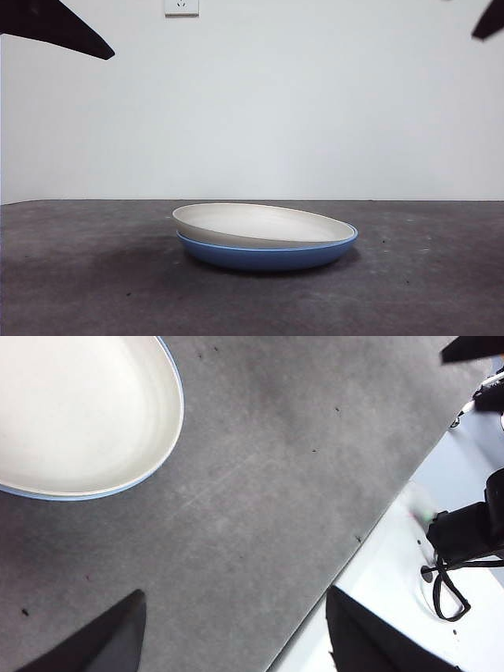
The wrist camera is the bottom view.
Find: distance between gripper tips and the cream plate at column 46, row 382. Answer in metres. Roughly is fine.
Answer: It's 0.26 m.
